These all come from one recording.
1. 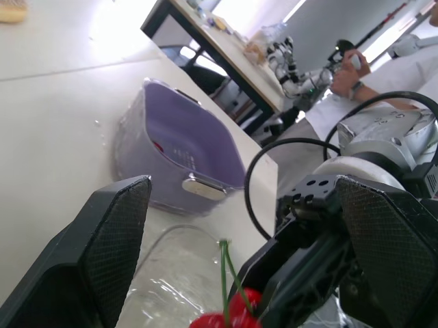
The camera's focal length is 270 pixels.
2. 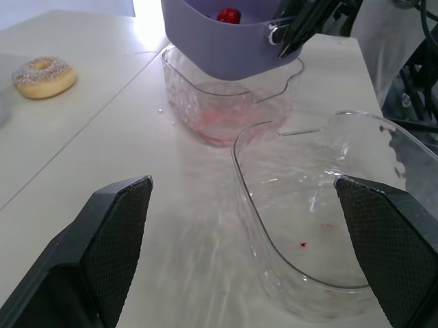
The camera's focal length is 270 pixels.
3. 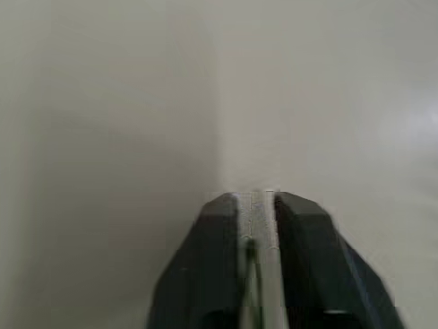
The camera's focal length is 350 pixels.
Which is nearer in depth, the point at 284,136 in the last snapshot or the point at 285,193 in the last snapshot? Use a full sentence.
Looking at the point at 284,136 in the last snapshot and the point at 285,193 in the last snapshot, what sits nearer the lens is the point at 285,193 in the last snapshot.
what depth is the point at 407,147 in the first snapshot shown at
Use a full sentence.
The point at 407,147 in the first snapshot shown lies at roughly 17.0 centimeters from the camera.
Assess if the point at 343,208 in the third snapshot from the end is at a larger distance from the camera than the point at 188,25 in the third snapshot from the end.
no
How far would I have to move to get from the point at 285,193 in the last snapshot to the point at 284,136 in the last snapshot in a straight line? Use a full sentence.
The distance of the point at 285,193 in the last snapshot from the point at 284,136 in the last snapshot is about 4.2 centimeters.
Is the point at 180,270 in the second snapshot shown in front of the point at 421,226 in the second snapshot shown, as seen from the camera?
no
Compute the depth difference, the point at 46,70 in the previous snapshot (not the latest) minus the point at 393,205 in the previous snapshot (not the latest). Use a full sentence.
The depth of the point at 46,70 in the previous snapshot (not the latest) exceeds that of the point at 393,205 in the previous snapshot (not the latest) by 32.9 centimeters.
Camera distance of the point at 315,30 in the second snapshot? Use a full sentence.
Seen from the camera, the point at 315,30 in the second snapshot lies at a depth of 24.6 centimeters.
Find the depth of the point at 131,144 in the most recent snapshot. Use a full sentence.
The estimated depth of the point at 131,144 in the most recent snapshot from the camera is 9.6 centimeters.
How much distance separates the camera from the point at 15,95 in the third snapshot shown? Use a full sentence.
The estimated depth of the point at 15,95 in the third snapshot shown from the camera is 8.4 centimeters.
